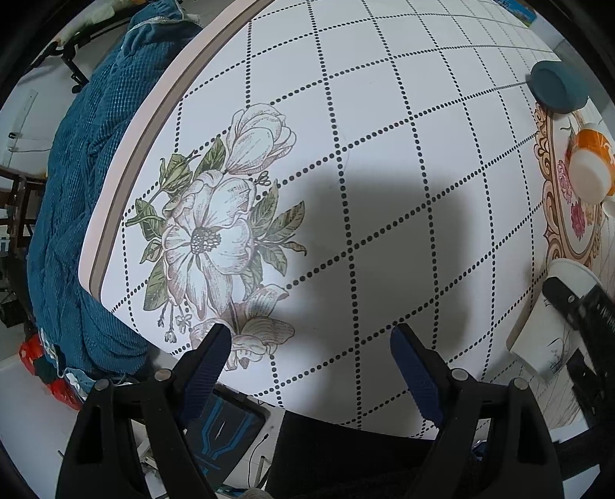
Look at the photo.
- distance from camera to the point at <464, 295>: 16 centimeters.
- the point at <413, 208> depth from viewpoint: 16 centimeters.
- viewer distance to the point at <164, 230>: 17 centimeters.
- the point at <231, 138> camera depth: 17 centimeters.
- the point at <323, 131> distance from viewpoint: 16 centimeters.
